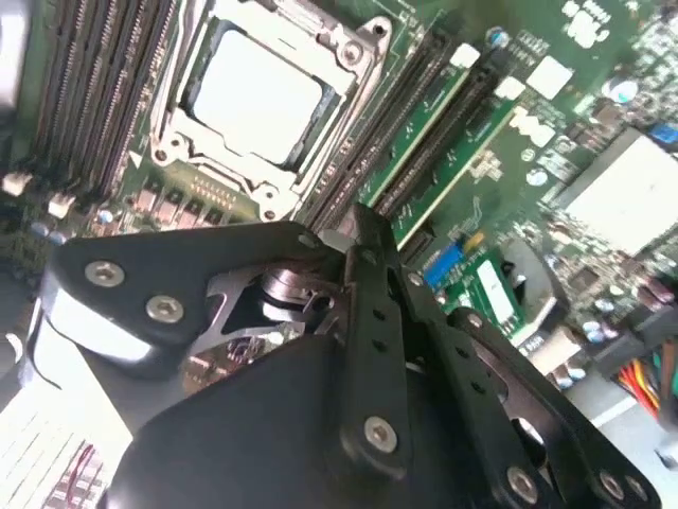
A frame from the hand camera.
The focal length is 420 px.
distance from camera to the point at (17,391), in cm? Number only.
19.8
What is the depth value of the point at (491,444), in cm? Number only.
7.2
30 centimetres — is the point at (668,119) closer than that to the camera?
yep
